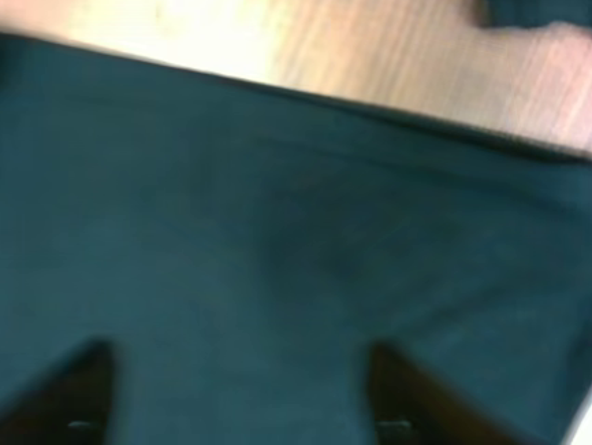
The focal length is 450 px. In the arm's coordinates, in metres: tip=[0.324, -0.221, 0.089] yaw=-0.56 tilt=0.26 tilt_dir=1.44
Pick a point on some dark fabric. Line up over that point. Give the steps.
Dark fabric: at (71, 196)
Spot straight below the gripper: (265, 237)
Gap right in the picture ≈ -0.085 m
Gap up in the picture ≈ 0.015 m
Picture right, in the arm's axes = (cos(yaw), sin(yaw)) = (cos(-0.56), sin(-0.56)) = (0.847, -0.531)
Picture up, in the arm's axes = (-sin(yaw), cos(yaw)) = (0.531, 0.847)
Move = gap right × picture right + gap up × picture up = -0.085 × (0.847, -0.531) + 0.015 × (0.531, 0.847) = (-0.064, 0.058) m
New position = tip + move = (0.324, -0.221) + (-0.064, 0.058) = (0.260, -0.163) m
Length of the move = √((-0.064)² + 0.058²) = 0.086 m
Already lined up (within 0.02 m)? 0.086 ≥ 0.02, so no
